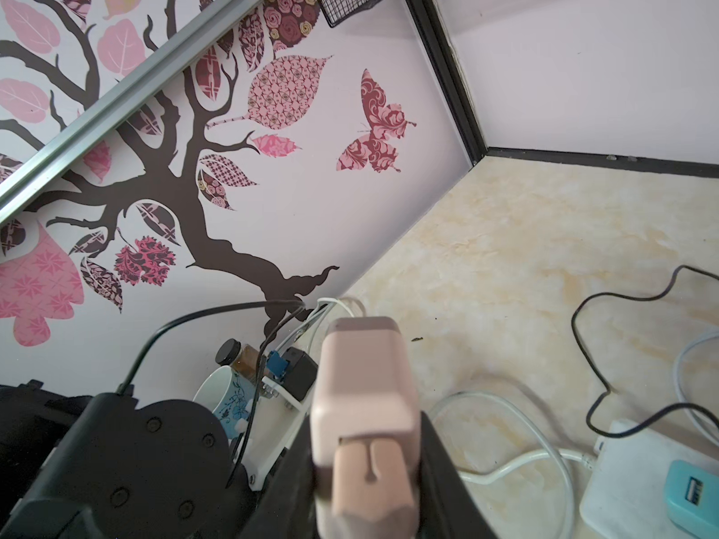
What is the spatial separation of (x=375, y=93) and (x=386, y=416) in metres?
0.60

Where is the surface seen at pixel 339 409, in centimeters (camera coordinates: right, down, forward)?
(-0.4, 3.0, 7.0)

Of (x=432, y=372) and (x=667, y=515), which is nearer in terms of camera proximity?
(x=667, y=515)

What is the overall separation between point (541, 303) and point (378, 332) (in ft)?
1.11

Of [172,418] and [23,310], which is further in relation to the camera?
[23,310]

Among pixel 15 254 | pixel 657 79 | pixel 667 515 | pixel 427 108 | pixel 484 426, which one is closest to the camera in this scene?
pixel 667 515

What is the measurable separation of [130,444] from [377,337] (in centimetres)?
13.1

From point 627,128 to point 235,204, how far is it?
2.031ft

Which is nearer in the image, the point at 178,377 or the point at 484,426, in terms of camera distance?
the point at 484,426

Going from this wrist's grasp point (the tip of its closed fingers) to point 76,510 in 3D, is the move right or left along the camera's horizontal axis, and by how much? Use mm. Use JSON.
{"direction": "left", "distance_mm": 110}

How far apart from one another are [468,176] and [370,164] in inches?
8.07

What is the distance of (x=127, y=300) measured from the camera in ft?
1.74

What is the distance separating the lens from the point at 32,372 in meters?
0.51

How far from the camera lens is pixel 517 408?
0.30 meters

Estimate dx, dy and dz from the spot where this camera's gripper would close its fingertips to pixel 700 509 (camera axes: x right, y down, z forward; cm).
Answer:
(17.9, 7.2, 6.5)

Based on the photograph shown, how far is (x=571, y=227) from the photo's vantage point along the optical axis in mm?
400

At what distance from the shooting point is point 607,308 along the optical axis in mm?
314

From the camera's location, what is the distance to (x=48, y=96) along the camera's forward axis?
0.40 metres

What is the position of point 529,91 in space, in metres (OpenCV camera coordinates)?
(0.288, -0.282, 0.493)

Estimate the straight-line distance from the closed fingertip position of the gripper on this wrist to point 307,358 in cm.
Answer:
17.8

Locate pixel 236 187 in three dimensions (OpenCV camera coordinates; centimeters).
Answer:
(-21.6, -13.6, 53.1)

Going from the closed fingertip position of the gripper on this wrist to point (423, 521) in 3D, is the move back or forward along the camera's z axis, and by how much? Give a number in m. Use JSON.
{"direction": "back", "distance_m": 0.037}

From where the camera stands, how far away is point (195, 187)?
19.95 inches

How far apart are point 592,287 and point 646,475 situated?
181 millimetres

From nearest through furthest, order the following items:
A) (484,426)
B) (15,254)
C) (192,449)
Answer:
(192,449) < (484,426) < (15,254)

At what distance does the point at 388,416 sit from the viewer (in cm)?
7.0

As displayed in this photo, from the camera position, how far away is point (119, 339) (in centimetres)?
54.6
